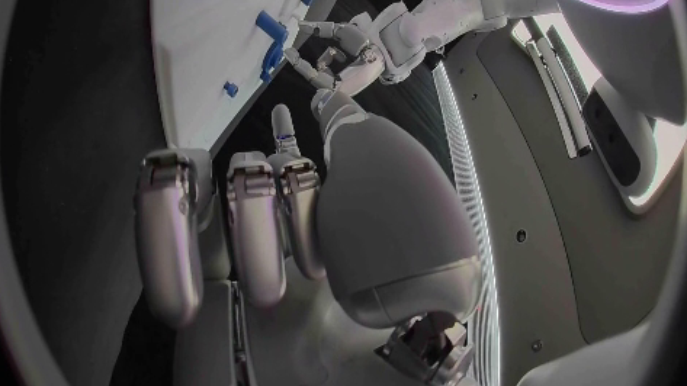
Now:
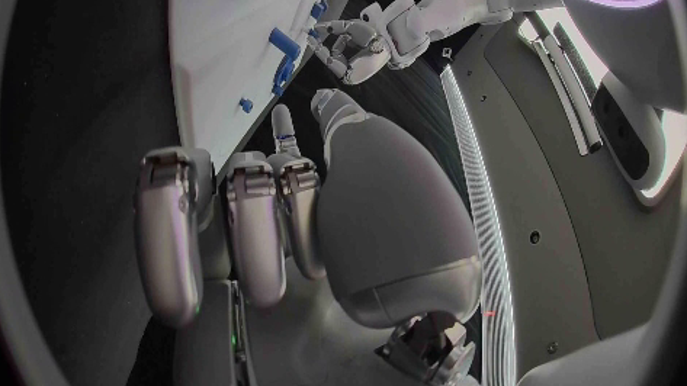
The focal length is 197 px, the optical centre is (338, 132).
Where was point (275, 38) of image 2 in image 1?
[262, 22]
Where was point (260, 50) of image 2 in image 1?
[247, 32]
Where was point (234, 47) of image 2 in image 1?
[218, 27]
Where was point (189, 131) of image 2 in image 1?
[171, 112]
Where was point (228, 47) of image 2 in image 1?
[212, 27]
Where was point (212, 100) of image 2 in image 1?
[195, 82]
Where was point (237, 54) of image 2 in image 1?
[221, 35]
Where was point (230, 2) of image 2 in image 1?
out of view
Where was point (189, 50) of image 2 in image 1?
[171, 28]
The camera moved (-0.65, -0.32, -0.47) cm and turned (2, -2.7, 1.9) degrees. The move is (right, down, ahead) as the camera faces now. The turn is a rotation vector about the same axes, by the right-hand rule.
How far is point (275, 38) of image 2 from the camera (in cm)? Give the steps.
Same point in image 1: (262, 22)
Lens distortion: too large to triangulate
Depth by eye ≈ 21.2 cm
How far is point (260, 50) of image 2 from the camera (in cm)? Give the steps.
Same point in image 1: (247, 32)
Lens distortion: too large to triangulate
Depth by eye ≈ 20.6 cm
